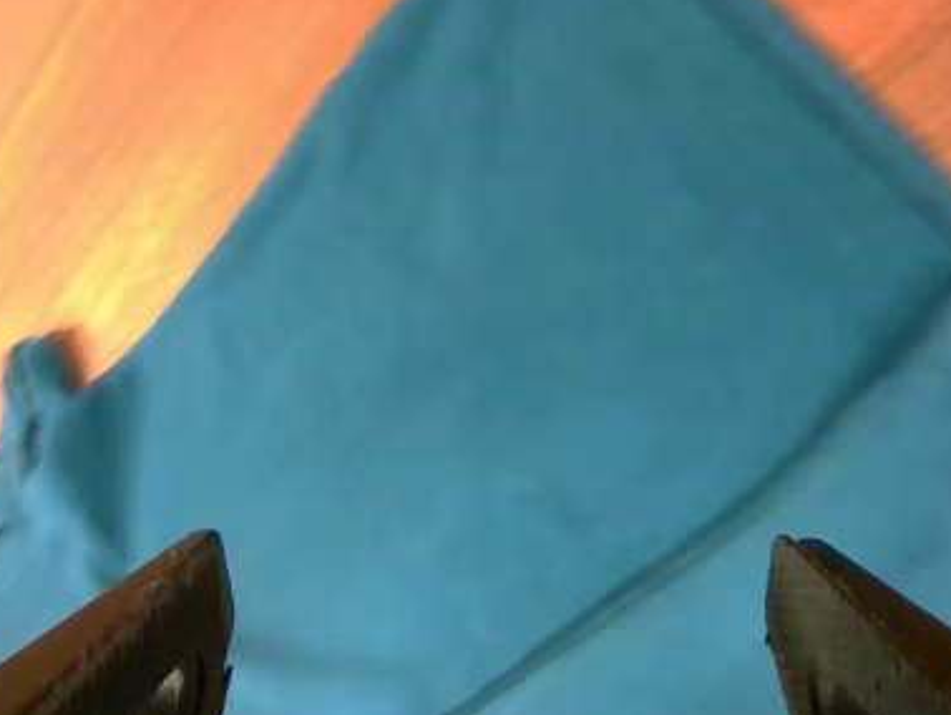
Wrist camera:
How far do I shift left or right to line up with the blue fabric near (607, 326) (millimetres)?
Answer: About 32 millimeters to the right.
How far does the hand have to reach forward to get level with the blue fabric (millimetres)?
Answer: Close to 197 millimeters.
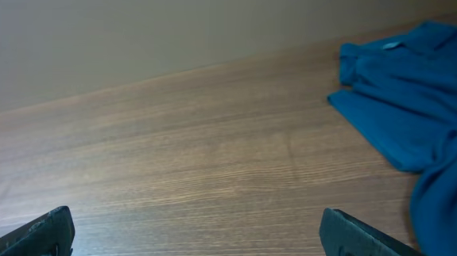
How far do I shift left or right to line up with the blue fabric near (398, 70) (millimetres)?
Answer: About 278 millimeters to the right.
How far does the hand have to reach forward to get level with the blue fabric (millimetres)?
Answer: Close to 296 millimeters.
